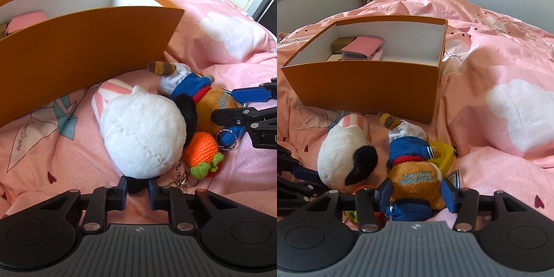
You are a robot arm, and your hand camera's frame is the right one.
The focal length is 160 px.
Input: Could you tell me how far apart the surface at (520, 235) and the surface at (312, 183) really are (millimeters)? No need to be exact.
Output: 204 millimeters
Input: Let me know the depth of the pink pouch near (362, 46). Give it in millimeters. No need to be exact.
Output: 306 millimeters
Input: Give the depth of the brown plush near (418, 178) relative to the camera. Give it in millimeters. No need to be exact.
Output: 141 millimeters
Input: closest to cam between the orange box near (368, 85) and the surface at (430, 32)?
Output: The orange box near (368, 85)
